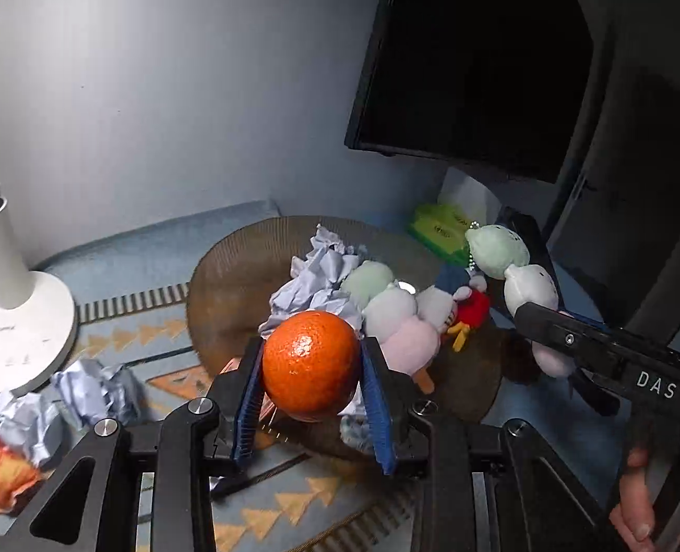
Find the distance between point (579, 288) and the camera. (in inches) That's 17.0 in.
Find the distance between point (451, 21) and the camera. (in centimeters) I'd say 26.6 cm.
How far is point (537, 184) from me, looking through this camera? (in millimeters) Depth: 1154 mm.
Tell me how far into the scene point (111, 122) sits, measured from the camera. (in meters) Looks like 0.236 m.
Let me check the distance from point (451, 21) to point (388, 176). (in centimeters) Just about 30.3 cm.
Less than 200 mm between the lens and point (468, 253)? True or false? false
